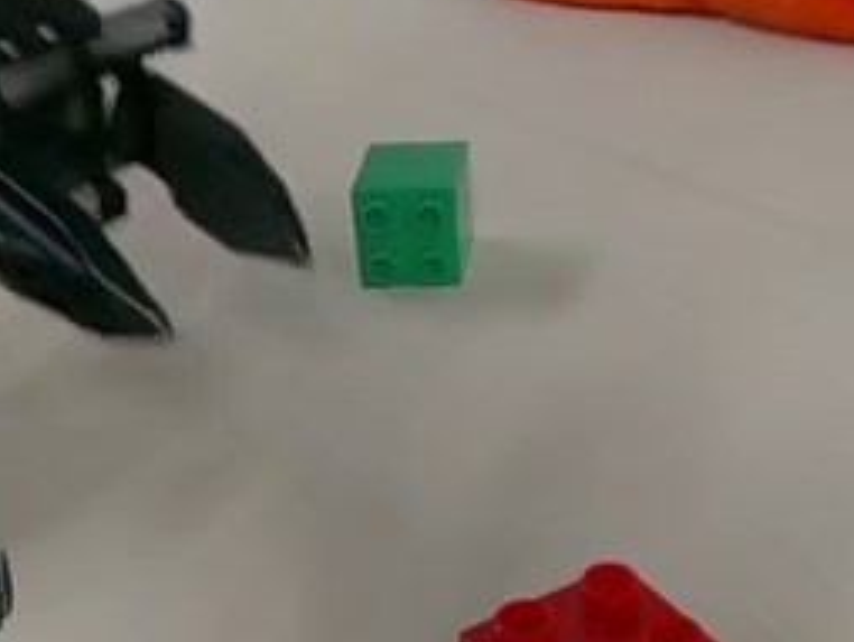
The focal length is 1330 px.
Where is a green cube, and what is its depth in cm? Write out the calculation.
Location: (411, 183)
Edge pixels: (411, 146), (411, 284)
Span in pixels = 284 − 146 = 138 px
Physical span ≈ 4.2 cm
Depth = focal length × physical span ÷ span in pixels = 1330 × 4.2 ÷ 138 = 40.5 cm
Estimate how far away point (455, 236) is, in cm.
38.7
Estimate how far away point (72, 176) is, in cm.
33.9
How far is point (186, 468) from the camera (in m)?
0.32
